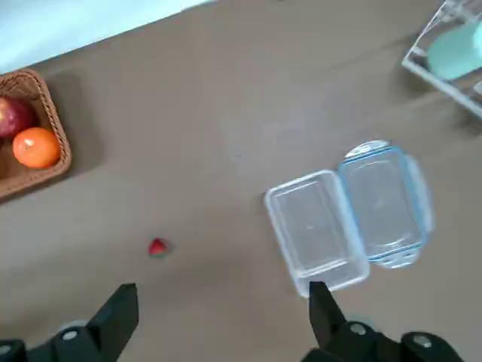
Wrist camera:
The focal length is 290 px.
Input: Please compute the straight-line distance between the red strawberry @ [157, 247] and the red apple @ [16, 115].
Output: 13.6 in
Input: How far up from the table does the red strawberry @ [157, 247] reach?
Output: 0.7 in
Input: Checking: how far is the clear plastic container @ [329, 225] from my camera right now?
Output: 22.0 in
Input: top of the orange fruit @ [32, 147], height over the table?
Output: 2.5 in
